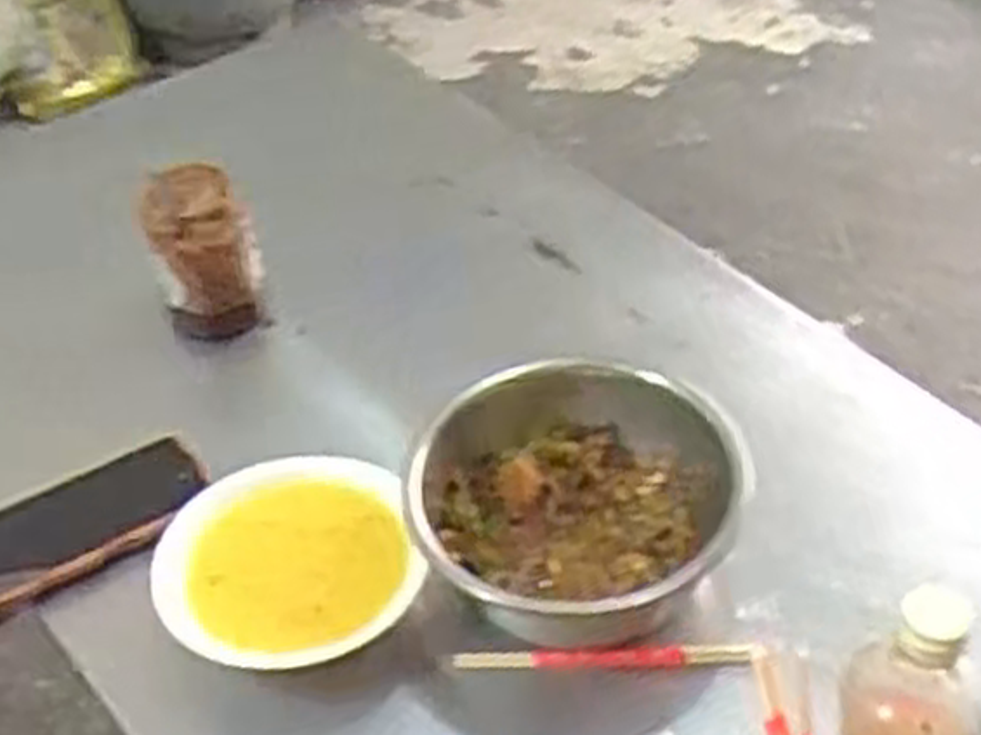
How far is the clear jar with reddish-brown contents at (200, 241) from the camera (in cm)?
109.7
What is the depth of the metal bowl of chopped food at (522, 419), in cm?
88.7
